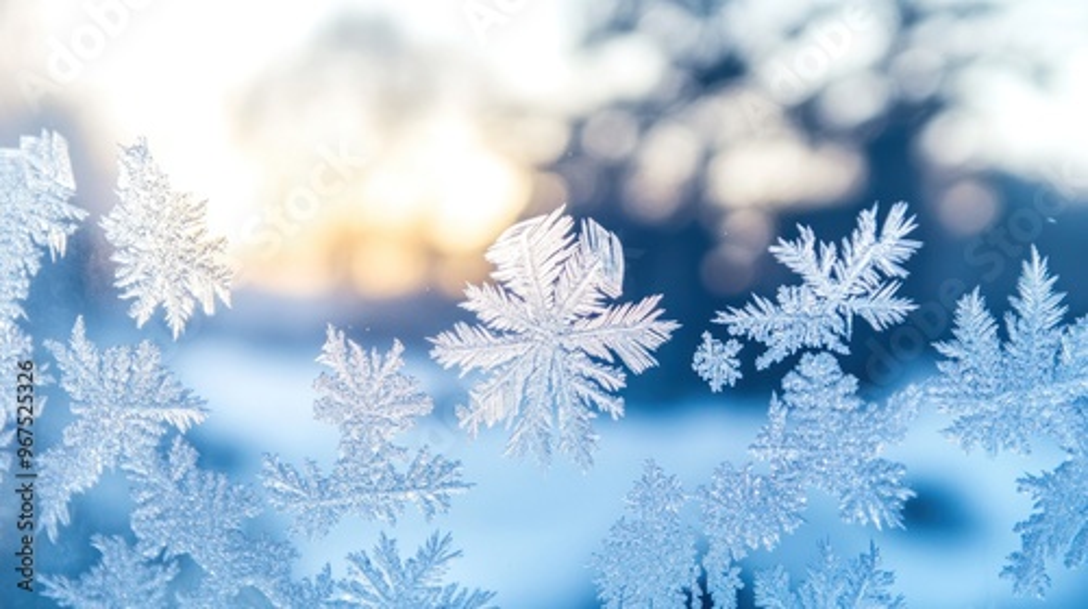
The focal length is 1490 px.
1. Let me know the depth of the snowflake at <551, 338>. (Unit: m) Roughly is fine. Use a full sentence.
The snowflake at <551, 338> lies at roughly 0.15 metres from the camera.
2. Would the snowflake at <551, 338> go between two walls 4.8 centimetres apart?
yep
